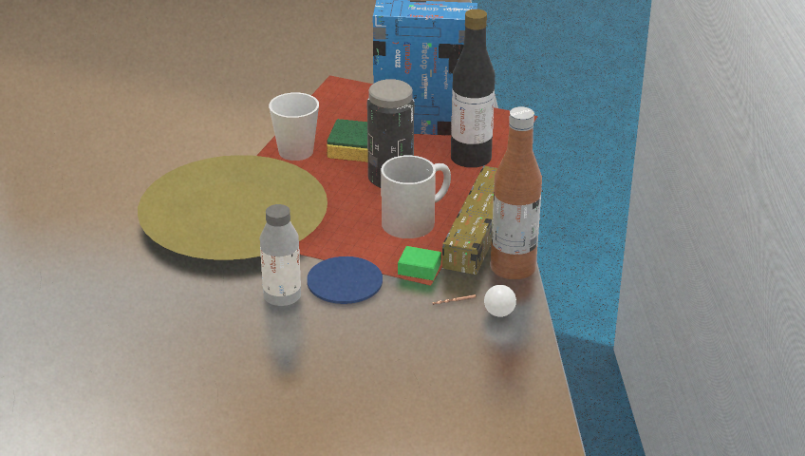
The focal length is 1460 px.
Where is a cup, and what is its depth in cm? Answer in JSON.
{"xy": [294, 124], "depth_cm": 208.7}
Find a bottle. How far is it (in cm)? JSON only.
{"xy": [473, 97], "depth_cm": 205.1}
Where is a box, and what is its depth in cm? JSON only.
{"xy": [421, 54], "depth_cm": 211.8}
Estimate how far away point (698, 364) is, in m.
2.505
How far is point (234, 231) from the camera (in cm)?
197.5
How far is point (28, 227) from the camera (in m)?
1.989
